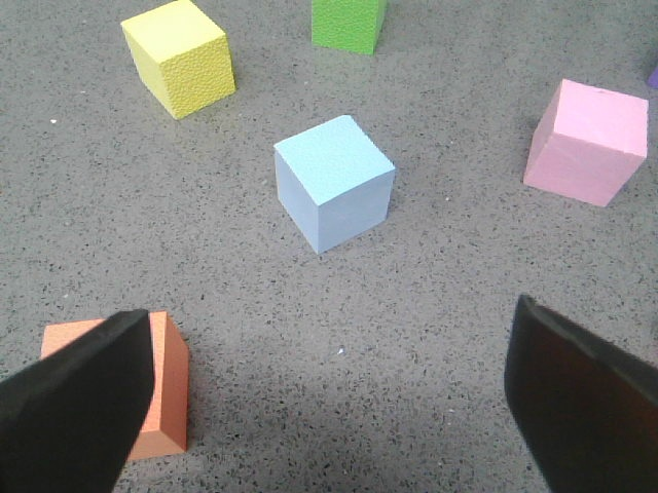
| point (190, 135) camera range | 0.418 m. |
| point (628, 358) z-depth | 0.075 m. |
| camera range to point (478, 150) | 0.417 m. |
